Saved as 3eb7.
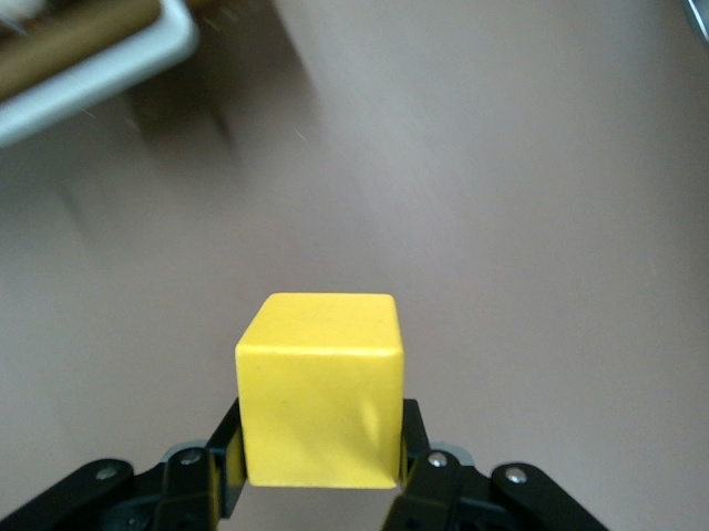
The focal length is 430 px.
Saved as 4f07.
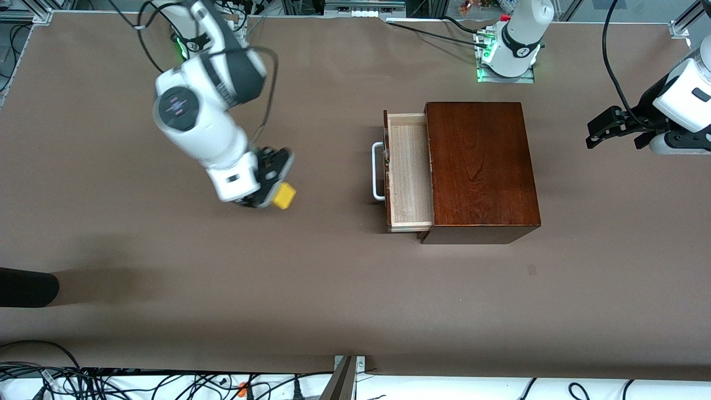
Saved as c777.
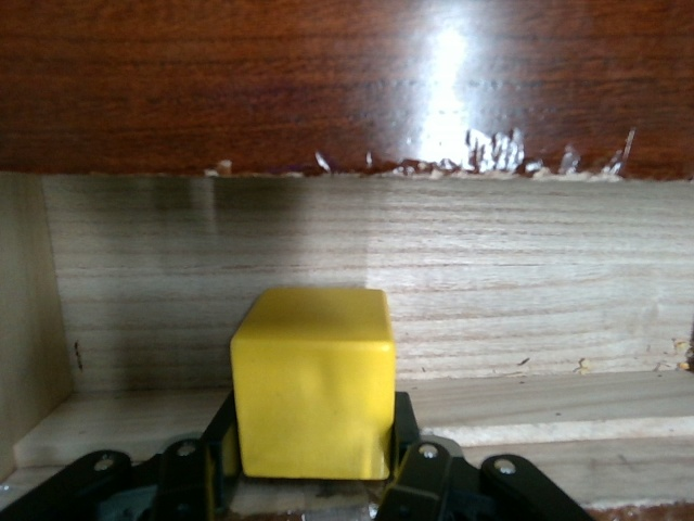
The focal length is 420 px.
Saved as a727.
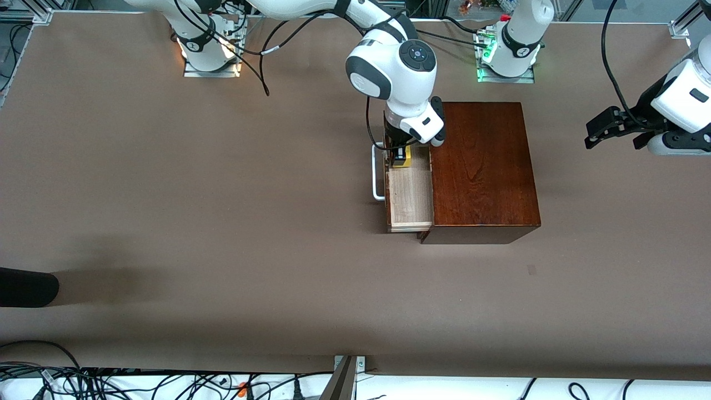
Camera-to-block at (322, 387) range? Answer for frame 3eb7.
~129 mm.
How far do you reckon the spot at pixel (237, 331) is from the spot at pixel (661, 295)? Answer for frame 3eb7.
~390 mm.
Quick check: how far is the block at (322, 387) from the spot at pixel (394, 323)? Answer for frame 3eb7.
~34 mm.
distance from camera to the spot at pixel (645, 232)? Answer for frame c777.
~198 mm.
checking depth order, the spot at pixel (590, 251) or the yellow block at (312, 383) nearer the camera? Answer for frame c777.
The yellow block at (312, 383).
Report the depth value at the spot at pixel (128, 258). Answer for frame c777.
~180 mm.
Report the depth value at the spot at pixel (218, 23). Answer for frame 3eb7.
~407 mm.
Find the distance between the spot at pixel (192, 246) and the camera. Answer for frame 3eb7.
~408 mm.
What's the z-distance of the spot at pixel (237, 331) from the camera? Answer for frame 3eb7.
~405 mm.
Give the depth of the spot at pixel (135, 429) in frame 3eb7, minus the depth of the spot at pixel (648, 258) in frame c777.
210 mm.
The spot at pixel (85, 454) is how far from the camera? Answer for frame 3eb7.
~412 mm.
